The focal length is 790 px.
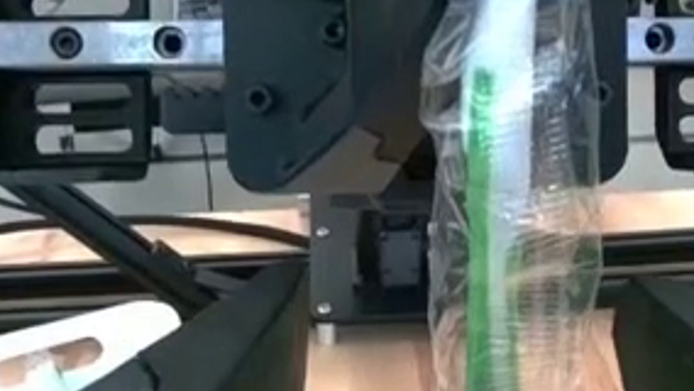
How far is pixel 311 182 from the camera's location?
14.8cm

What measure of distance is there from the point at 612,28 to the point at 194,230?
22.29 inches

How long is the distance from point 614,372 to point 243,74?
0.423 m

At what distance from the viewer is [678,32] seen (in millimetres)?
164

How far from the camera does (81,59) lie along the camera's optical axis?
16.2cm

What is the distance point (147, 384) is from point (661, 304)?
56 mm

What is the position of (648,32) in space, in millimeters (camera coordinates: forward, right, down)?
(166, 65, -35)

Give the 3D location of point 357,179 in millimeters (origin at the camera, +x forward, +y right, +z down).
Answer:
(149, 2, -3)

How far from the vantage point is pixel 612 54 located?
14.7 cm

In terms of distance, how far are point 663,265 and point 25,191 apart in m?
0.453

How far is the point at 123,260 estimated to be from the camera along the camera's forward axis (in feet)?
1.763

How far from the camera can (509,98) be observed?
9.0cm

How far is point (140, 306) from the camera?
44.6cm

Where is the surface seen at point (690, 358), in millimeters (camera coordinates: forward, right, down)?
(82, 36, 17)

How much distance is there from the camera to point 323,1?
0.471ft

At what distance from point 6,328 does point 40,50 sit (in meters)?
0.451

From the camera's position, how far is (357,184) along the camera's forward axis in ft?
0.490

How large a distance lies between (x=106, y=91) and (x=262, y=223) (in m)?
0.525
